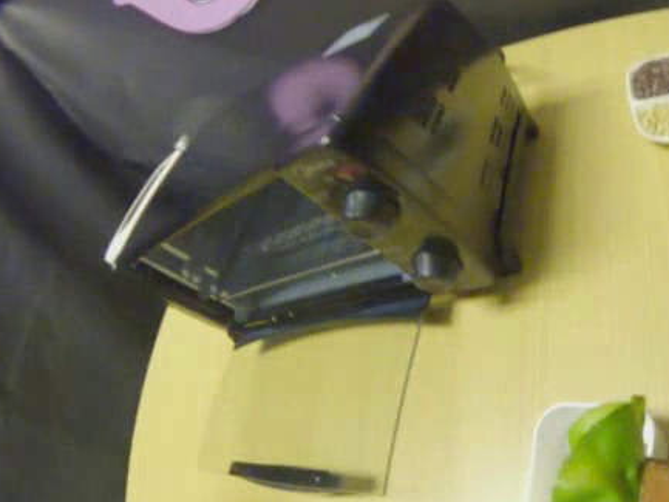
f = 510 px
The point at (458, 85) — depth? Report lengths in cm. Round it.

39 centimetres

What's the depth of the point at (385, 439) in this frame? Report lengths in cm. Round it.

38 centimetres

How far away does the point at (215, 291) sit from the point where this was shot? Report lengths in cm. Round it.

56 centimetres

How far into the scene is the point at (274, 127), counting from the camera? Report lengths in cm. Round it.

36 centimetres

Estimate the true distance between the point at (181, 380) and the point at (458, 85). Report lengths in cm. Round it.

57 centimetres

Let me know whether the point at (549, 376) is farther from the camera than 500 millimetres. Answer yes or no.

No

